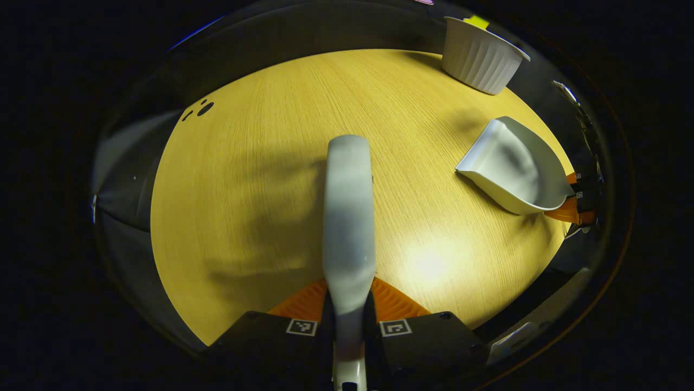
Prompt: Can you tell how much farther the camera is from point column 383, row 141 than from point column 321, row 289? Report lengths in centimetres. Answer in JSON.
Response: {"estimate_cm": 9.3}

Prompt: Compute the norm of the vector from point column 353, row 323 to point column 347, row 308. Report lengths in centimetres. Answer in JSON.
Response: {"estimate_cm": 1.4}

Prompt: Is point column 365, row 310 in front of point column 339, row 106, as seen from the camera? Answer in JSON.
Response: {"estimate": true}

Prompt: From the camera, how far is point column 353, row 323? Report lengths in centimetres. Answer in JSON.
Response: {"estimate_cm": 7.7}

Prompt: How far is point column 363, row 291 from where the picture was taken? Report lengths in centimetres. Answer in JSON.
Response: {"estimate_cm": 8.1}

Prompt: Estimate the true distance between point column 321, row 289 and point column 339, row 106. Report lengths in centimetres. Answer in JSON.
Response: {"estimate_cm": 23.7}

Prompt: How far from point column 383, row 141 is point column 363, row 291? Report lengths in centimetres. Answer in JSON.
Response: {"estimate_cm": 17.8}

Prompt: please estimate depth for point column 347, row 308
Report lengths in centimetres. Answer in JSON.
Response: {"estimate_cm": 8.0}

